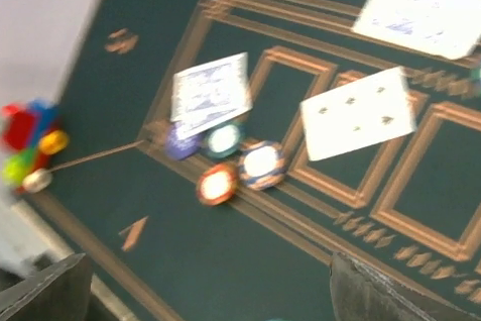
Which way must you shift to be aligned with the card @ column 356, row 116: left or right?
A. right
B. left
A. right
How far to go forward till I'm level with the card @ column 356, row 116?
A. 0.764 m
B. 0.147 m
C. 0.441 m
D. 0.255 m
D. 0.255 m
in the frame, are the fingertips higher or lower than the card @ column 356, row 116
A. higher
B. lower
B. lower
